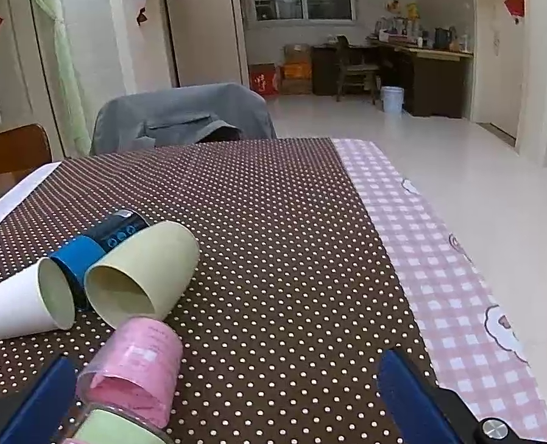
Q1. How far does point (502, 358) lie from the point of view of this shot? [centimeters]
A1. 27.3

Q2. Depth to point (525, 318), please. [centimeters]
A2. 125.1

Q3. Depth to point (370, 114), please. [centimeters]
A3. 377.1

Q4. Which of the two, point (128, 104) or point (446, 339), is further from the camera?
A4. point (128, 104)

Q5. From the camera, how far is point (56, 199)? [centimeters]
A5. 59.4

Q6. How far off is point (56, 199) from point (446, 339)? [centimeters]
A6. 63.5

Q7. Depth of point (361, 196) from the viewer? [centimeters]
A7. 54.1

